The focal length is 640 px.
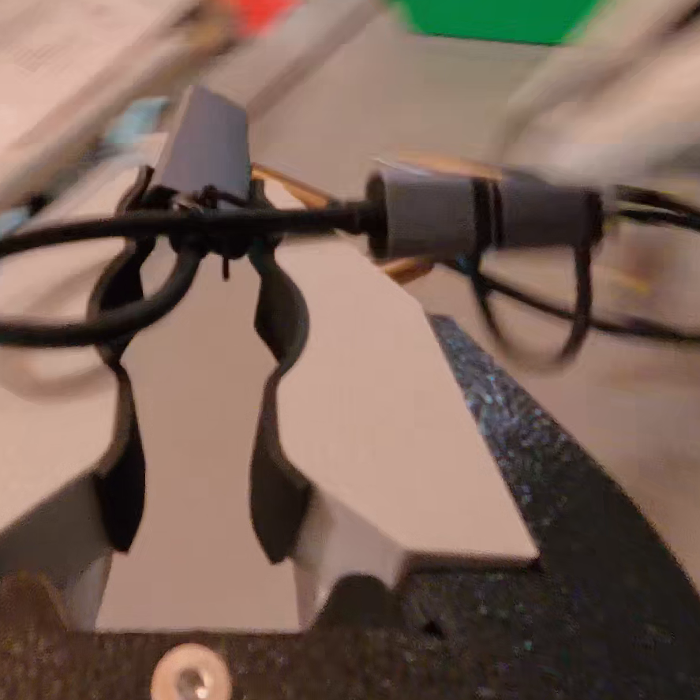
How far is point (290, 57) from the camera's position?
1.958 feet

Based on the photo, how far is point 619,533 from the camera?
78mm

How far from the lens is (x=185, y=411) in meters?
0.305

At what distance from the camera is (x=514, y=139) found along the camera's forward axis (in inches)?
13.83

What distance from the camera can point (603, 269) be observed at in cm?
27.0

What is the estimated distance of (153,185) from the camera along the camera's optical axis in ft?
0.369

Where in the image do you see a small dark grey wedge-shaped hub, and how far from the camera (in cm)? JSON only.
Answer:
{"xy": [206, 146], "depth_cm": 13.2}

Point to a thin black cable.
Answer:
(63, 301)

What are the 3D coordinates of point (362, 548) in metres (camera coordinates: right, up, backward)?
(0.000, -0.020, -0.072)

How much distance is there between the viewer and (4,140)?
36.5cm

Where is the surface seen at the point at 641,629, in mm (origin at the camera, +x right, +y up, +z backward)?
(24, -24, -70)

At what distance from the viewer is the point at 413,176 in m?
0.131
